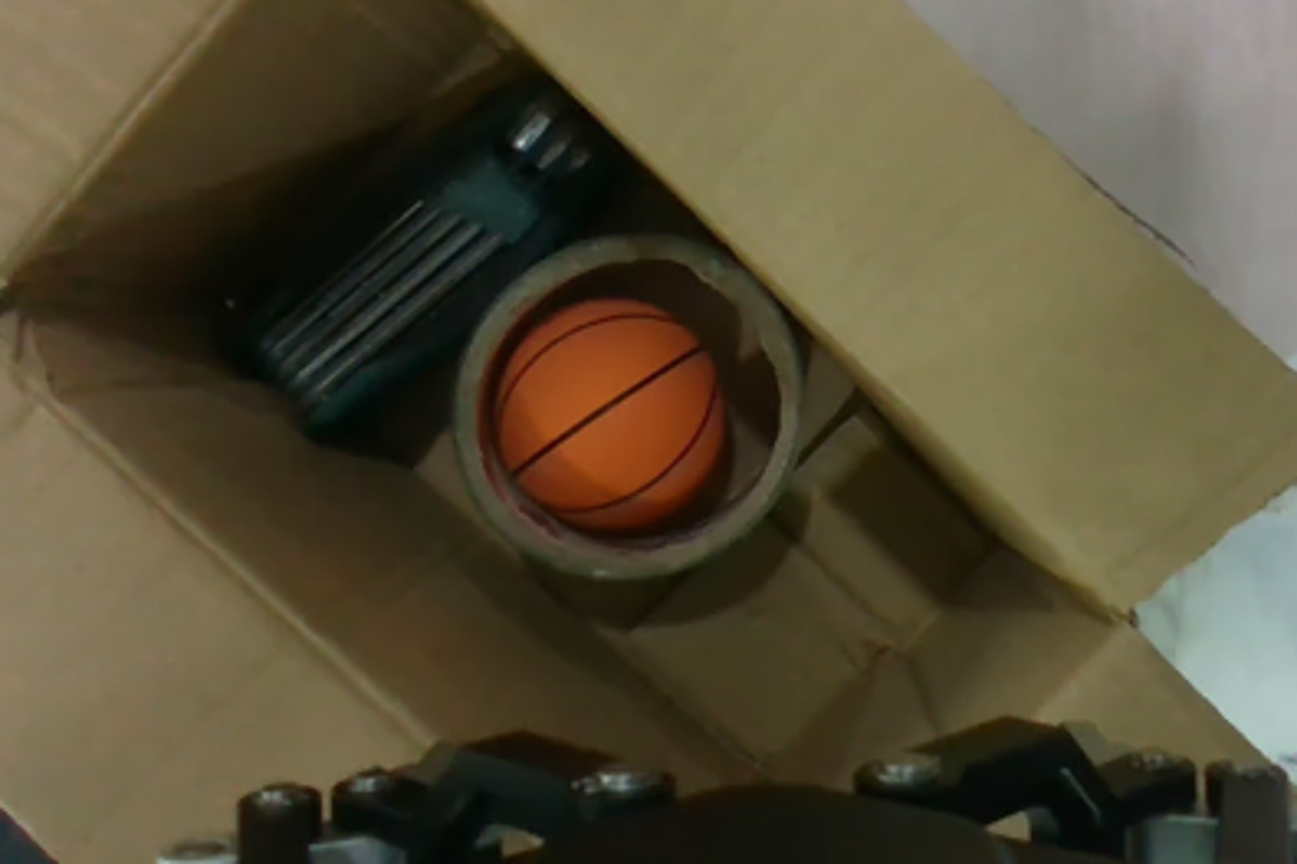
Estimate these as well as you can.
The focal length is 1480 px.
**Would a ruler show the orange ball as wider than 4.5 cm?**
Yes.

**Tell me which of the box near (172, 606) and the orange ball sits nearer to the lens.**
The box.

